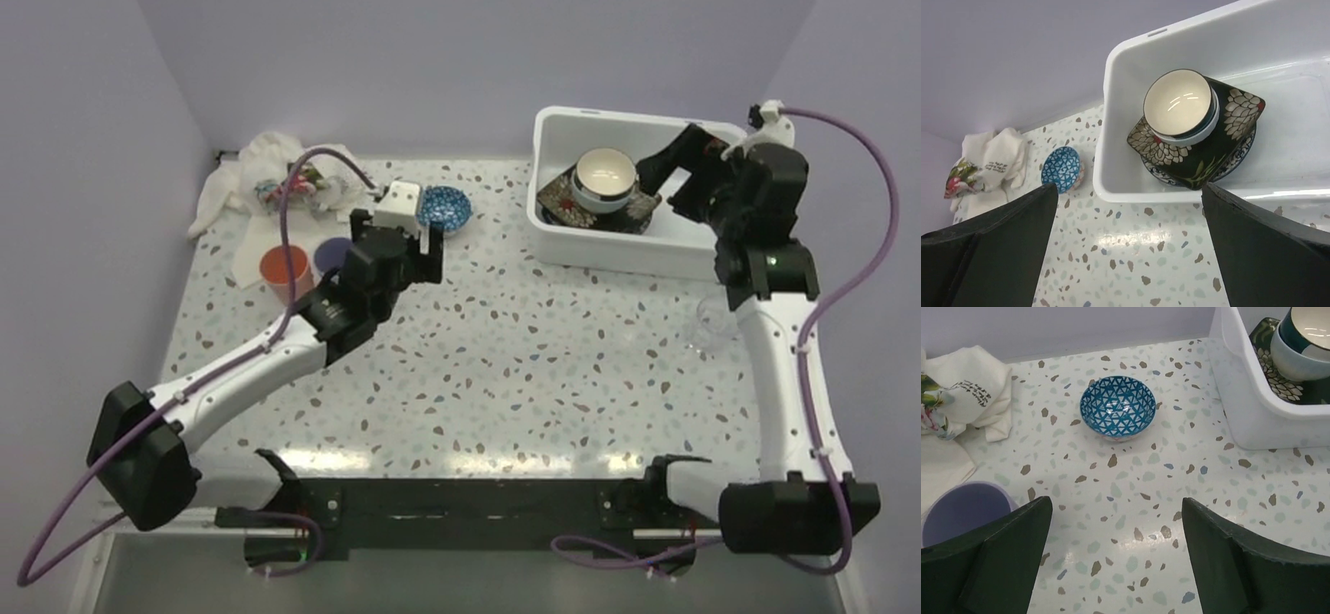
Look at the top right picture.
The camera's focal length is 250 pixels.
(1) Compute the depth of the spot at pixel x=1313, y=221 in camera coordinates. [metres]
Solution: 0.380 metres
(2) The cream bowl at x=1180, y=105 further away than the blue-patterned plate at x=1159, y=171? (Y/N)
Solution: N
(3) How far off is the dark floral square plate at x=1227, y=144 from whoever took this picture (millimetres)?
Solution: 415 millimetres
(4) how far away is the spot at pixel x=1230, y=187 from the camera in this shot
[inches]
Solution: 17.7 inches
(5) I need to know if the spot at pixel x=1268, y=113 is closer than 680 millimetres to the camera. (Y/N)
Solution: Y
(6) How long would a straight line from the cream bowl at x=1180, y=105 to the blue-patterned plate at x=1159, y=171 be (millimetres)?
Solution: 132 millimetres
